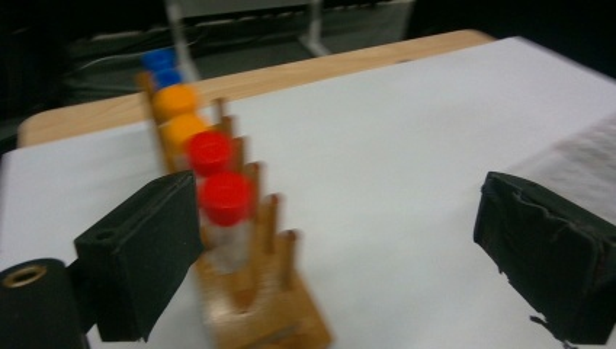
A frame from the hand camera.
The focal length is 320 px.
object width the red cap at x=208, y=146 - 1.8 cm
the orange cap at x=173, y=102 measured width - 2.4 cm
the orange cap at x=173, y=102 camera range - 17.2 cm
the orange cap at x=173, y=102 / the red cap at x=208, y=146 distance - 4.9 cm
